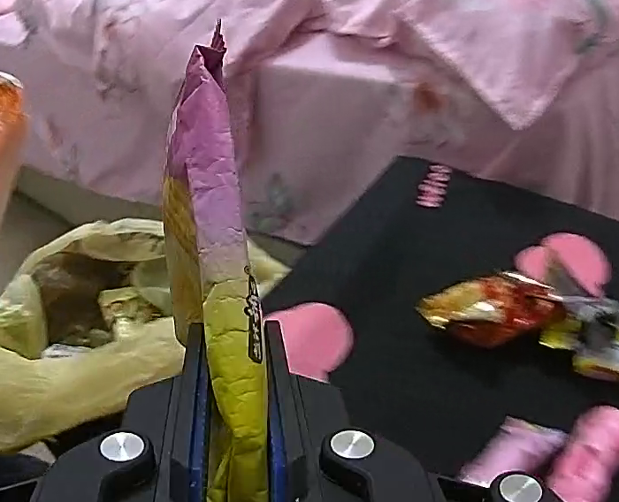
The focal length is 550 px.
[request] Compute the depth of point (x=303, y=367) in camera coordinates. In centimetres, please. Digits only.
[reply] 32.8
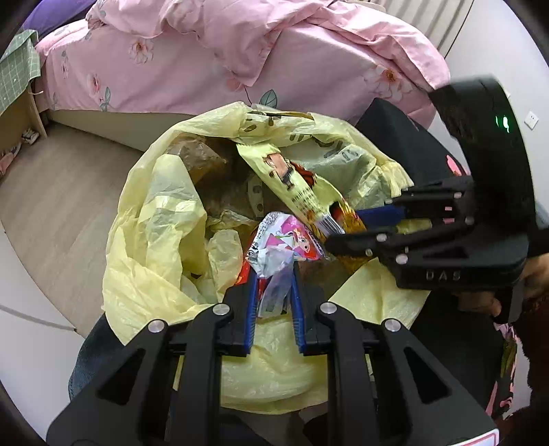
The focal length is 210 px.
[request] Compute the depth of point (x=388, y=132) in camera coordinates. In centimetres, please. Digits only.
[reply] 24.6
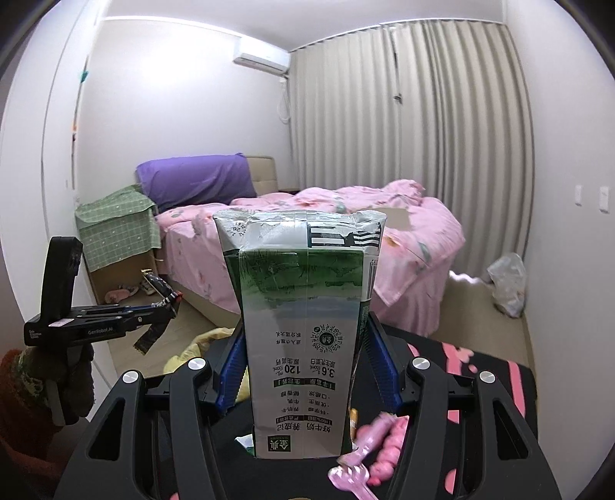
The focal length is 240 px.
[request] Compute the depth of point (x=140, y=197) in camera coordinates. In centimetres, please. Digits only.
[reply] 138.4
